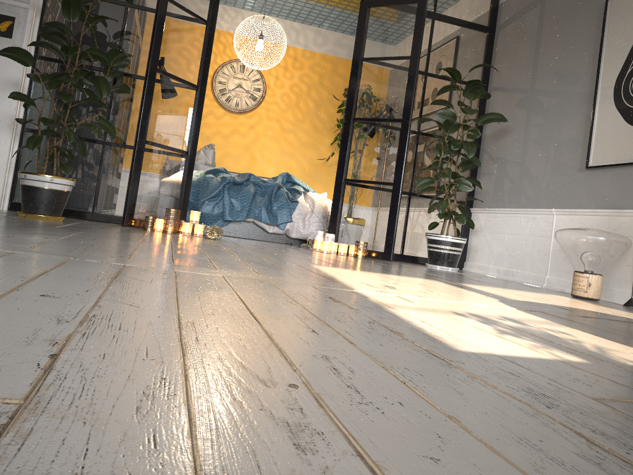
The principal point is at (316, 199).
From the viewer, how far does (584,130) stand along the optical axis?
398 centimetres

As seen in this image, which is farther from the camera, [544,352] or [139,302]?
[544,352]

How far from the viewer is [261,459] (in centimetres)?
48

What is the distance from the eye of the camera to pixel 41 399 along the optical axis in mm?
541

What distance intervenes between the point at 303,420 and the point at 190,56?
422 centimetres

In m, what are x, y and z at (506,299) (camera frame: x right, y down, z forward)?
(0.89, 0.46, 2.55)

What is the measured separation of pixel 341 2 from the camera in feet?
22.0

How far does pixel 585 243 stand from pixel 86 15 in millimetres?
3669

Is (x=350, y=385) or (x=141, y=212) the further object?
(x=141, y=212)

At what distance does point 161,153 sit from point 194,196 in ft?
2.60

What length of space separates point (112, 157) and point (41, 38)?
3.51 feet

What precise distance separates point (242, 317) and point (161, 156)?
3.37 metres

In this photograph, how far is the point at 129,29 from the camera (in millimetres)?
4475

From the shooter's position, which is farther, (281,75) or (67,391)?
(281,75)

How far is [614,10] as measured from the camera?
385 cm

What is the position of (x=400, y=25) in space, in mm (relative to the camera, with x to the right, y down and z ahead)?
(736, -1537, 4805)

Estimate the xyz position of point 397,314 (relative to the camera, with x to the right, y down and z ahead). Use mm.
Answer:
(224, 315, 1509)

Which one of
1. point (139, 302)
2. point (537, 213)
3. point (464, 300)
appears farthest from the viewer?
point (537, 213)

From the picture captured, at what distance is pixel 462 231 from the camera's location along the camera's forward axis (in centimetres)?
525

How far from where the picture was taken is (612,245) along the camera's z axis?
3211 millimetres

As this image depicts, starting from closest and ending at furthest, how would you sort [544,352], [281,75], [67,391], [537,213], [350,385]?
[67,391]
[350,385]
[544,352]
[537,213]
[281,75]

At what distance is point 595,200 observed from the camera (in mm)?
3778

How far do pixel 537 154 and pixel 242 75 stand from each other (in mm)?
4221
